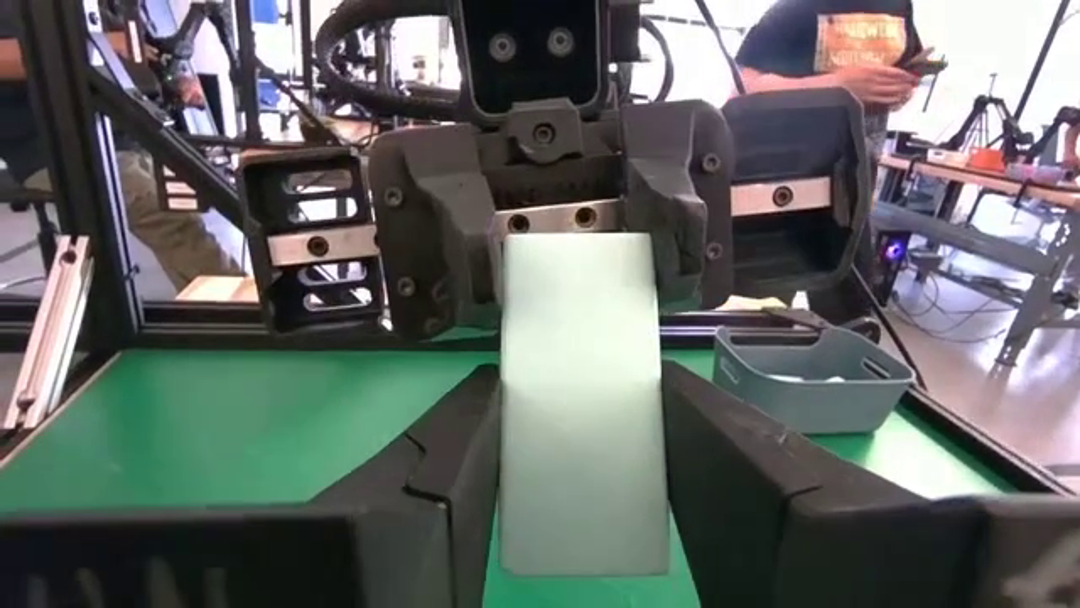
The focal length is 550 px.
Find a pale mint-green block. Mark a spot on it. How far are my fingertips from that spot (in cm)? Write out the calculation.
Where the fingertips would meet: pixel (589, 394), depth ≈ 10.9 cm
Pale mint-green block: pixel (583, 490), depth ≈ 9.4 cm
Ahead = object depth - fingertip depth = 9.4 - 10.9 = -1.5 cm
Right of the fingertips ≈ -0.3 cm
Down from the fingertips ≈ 1.4 cm
Total distance = sqrt(ahead^2 + right^2 + down^2) = sqrt((-1.5)^2 + (-0.3)^2 + 1.4^2) = 2.1 cm
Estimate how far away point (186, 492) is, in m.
0.335
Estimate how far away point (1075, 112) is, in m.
2.672
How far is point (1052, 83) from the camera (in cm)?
313.0
